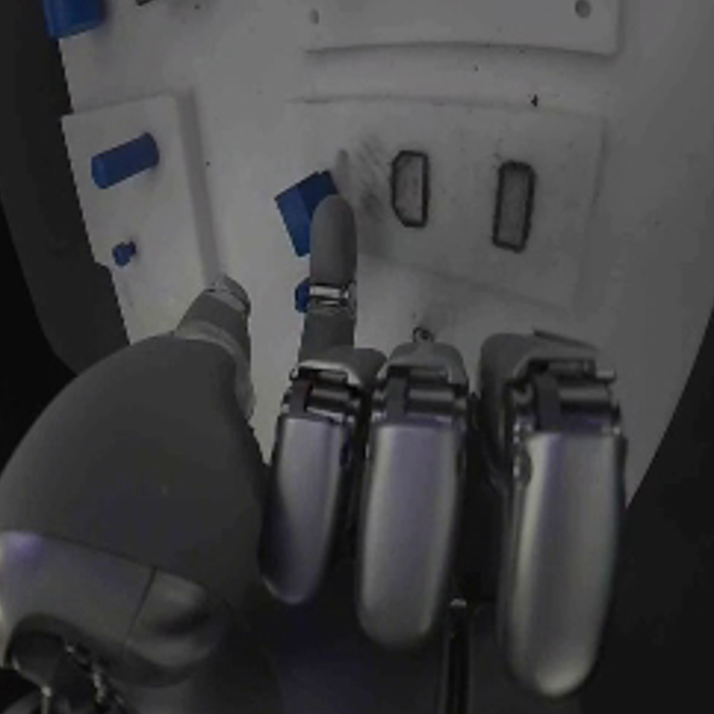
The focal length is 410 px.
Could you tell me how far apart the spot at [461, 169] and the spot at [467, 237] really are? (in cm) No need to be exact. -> 2 cm
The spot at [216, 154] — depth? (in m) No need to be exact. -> 0.19 m
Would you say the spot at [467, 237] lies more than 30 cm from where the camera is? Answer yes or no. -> No
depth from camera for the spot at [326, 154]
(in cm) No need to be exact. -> 15 cm
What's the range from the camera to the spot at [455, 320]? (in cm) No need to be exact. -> 17 cm
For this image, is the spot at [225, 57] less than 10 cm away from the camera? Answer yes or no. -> No
